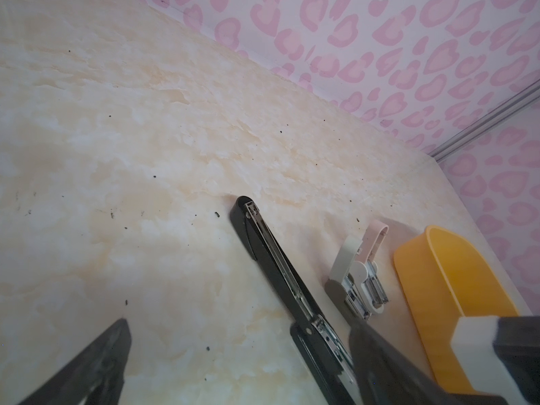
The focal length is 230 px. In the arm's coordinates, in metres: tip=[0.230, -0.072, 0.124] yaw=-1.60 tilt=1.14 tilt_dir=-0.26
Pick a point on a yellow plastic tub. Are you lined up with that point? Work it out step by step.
Yellow plastic tub: at (434, 261)
Where the gripper would land if it went straight down: (169, 355)
Gap right in the picture ~ 0.324 m
Gap up in the picture ~ 0.102 m
Picture right, in the arm's axes = (cos(yaw), sin(yaw)) = (cos(-1.60), sin(-1.60)) = (-0.029, -1.000)
Picture up, in the arm's axes = (-sin(yaw), cos(yaw)) = (1.000, -0.029)
Move = gap right * picture right + gap up * picture up = 0.324 * (-0.029, -1.000) + 0.102 * (1.000, -0.029) = (0.093, -0.327) m
Target = tip + move = (0.230, -0.072) + (0.093, -0.327) = (0.323, -0.399) m
Distance to move = sqrt(0.093**2 + (-0.327)**2) = 0.340 m
Lined up (within 0.02 m)? 0.340 >= 0.02, so no
